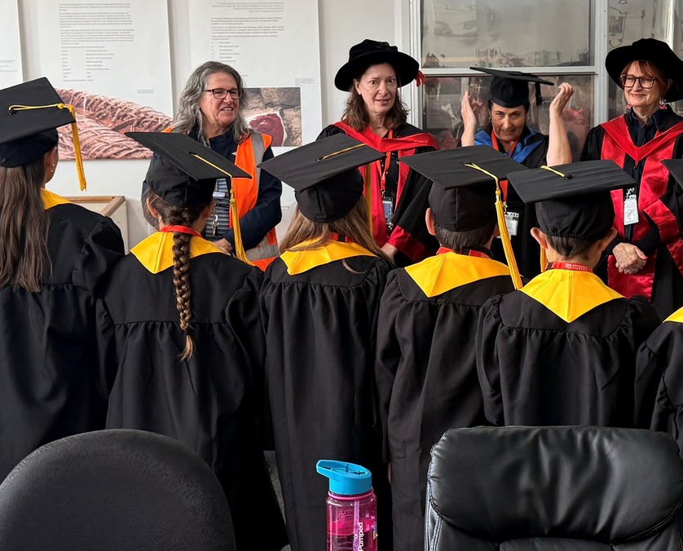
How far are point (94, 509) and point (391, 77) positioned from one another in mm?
2477

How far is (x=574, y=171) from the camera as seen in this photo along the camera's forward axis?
223 centimetres

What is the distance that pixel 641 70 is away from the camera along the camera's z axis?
3.71 meters

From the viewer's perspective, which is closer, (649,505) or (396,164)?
(649,505)

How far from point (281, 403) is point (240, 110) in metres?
2.37

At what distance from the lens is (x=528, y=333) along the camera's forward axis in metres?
2.15

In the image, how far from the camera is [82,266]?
258cm

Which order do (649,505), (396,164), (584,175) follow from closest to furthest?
(649,505) < (584,175) < (396,164)

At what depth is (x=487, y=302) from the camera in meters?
2.31

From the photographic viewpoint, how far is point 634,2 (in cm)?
479

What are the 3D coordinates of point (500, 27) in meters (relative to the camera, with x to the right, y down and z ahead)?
(0.77, -1.20, 4.91)

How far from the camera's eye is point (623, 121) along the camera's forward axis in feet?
12.5

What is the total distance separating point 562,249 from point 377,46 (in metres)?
2.16

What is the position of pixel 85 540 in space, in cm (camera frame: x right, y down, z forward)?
(-40, 42, 176)

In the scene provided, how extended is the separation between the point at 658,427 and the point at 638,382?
98mm

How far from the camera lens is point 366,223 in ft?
8.46

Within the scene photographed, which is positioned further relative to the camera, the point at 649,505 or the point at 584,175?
the point at 584,175

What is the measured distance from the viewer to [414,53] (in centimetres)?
497

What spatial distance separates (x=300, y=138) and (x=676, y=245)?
7.06 feet

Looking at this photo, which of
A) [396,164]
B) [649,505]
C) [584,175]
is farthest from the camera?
[396,164]

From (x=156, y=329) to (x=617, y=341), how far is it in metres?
1.10

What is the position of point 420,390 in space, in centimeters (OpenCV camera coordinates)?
(18, 26, 238)
